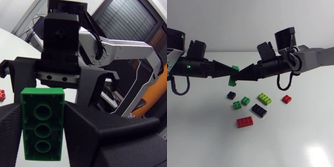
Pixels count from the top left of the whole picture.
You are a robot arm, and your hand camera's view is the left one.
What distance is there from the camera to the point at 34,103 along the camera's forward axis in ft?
0.306

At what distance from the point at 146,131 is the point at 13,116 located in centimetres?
7.3

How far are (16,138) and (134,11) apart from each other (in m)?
2.653

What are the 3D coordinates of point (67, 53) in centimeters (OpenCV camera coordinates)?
(-1.9, -3.9, 16.7)

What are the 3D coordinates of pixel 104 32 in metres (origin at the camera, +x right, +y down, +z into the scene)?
(0.426, -0.882, 2.276)

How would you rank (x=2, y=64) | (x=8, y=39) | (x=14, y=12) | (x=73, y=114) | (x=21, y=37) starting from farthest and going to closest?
(x=21, y=37) > (x=14, y=12) > (x=8, y=39) > (x=2, y=64) > (x=73, y=114)

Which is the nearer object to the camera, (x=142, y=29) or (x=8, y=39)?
(x=8, y=39)

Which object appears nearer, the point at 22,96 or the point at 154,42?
the point at 22,96

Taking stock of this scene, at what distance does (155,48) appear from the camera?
2412 millimetres

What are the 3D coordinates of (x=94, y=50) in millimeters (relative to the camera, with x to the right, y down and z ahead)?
(24, -65, 270)

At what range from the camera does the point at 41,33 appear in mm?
1290

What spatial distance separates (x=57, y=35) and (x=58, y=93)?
0.091m

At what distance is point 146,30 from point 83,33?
2.575 m

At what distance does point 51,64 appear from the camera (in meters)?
0.167

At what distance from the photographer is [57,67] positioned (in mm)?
169

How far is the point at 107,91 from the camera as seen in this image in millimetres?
1764

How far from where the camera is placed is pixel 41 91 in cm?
9.3

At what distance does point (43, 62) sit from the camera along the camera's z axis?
166 mm

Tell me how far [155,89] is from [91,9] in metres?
1.613

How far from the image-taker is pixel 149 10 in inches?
81.12

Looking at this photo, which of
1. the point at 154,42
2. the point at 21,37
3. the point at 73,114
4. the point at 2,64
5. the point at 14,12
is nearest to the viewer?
the point at 73,114

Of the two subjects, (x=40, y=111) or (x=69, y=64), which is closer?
(x=40, y=111)

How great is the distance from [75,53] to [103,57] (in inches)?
5.12
